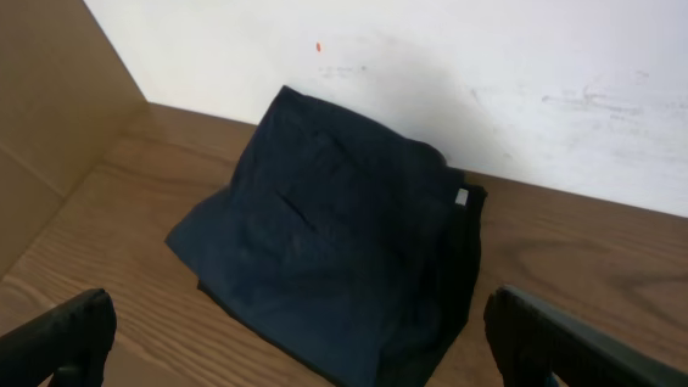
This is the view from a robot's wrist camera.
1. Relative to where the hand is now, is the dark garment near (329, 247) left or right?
right
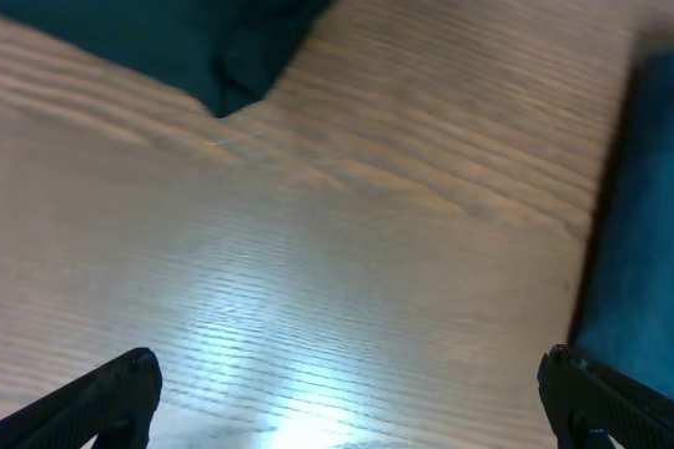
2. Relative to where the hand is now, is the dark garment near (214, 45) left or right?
left
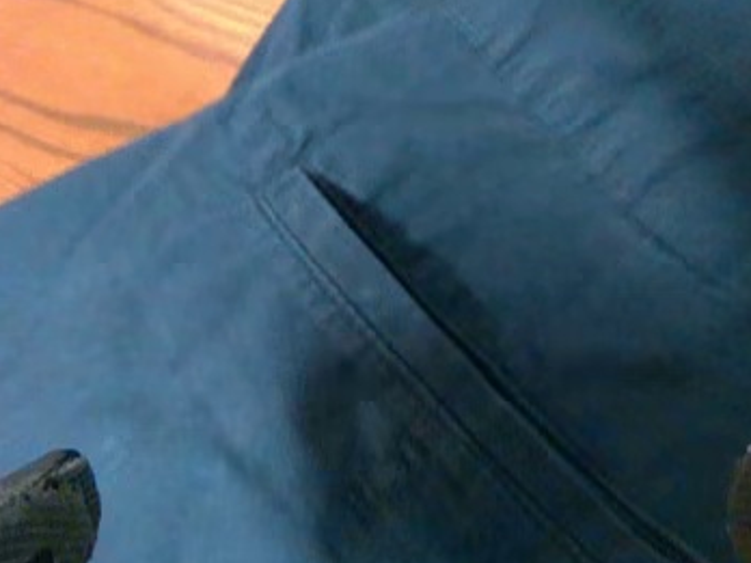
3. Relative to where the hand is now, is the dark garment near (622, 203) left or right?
right
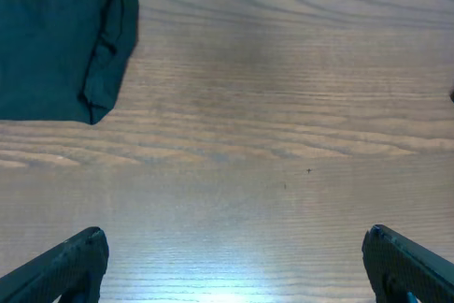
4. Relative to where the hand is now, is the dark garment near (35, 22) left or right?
left
